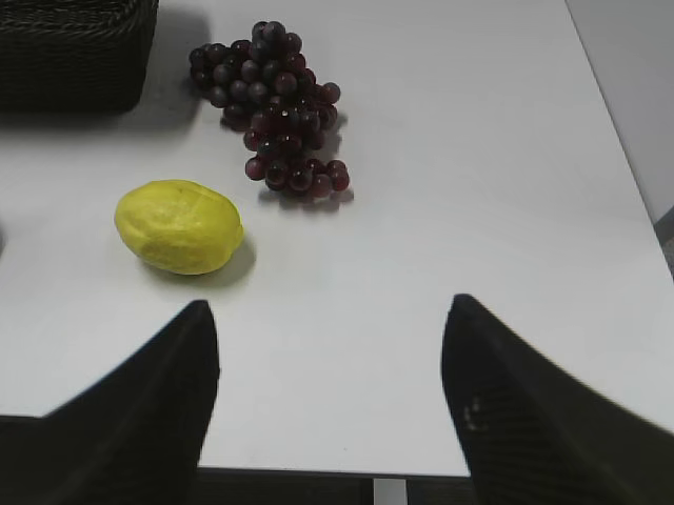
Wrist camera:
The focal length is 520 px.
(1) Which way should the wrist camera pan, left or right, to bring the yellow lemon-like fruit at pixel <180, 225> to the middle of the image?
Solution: left
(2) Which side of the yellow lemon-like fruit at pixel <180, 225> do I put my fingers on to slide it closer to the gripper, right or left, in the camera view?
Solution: left
